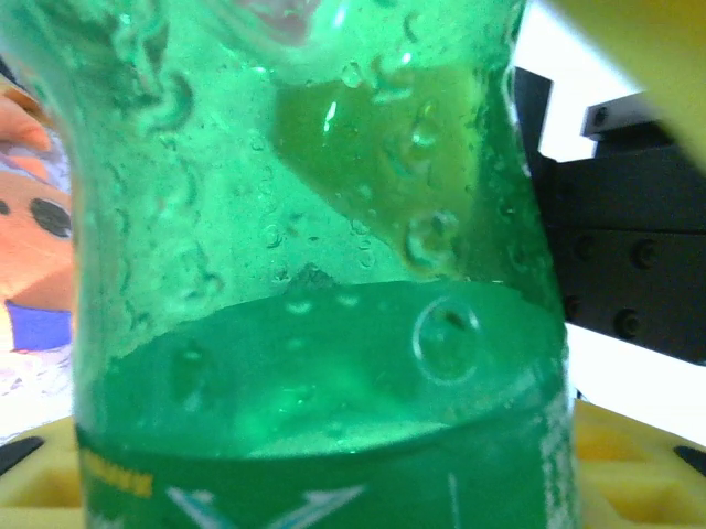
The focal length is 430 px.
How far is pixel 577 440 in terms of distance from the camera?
0.07 meters

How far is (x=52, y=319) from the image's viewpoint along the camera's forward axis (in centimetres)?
18.4

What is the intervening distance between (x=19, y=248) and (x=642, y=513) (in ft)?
0.73

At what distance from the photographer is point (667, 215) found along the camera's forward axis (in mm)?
87

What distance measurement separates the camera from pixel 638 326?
0.300 feet

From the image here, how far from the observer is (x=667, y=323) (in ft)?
0.28

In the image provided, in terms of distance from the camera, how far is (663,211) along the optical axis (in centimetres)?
8.8

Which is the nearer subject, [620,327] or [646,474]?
[646,474]

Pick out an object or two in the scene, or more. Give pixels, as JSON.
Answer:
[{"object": "green bottle", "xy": [320, 331]}]

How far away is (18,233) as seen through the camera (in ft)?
0.61

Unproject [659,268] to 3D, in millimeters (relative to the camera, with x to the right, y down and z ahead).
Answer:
(63, 1, 88)

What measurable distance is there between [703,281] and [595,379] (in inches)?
24.20

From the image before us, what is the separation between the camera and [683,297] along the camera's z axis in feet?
0.27

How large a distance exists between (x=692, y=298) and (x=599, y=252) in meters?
0.02

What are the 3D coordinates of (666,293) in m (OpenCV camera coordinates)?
(0.063, 0.006, 0.086)
